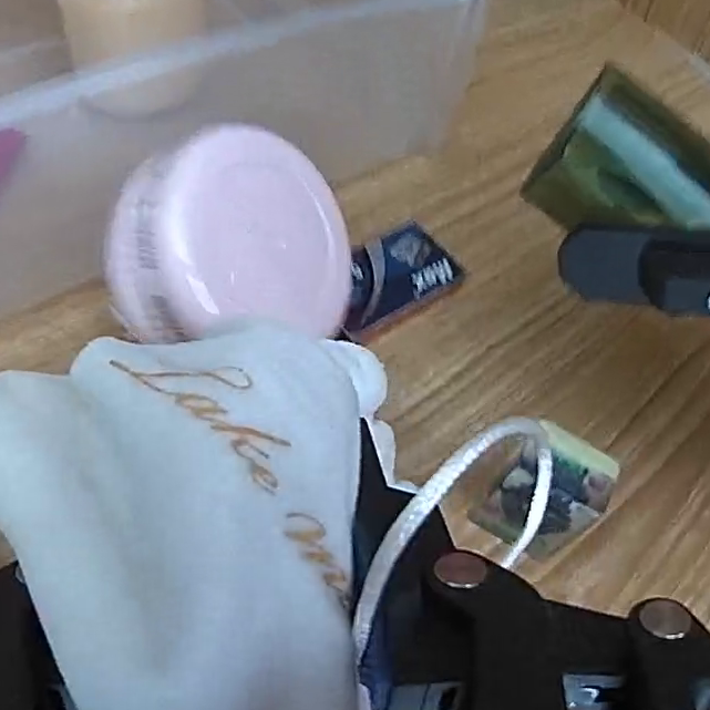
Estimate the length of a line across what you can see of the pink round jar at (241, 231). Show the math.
Physical span ≈ 5.6 cm
Opposite edges: (106, 235), (346, 228)
Span in the image = √((346 - 106)² + (235 - 228)²) = 240 px
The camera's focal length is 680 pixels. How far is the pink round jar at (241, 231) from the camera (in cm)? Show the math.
Distance from the camera = focal length × physical span / span in the image = 680 × 5.6 / 240 = 15.9 cm
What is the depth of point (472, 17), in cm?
20.1
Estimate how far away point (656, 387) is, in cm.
19.2
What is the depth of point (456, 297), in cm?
21.1
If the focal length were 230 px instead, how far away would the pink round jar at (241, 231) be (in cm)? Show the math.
Distance from the camera = focal length × physical span / span in the image = 230 × 5.6 / 240 = 5.4 cm
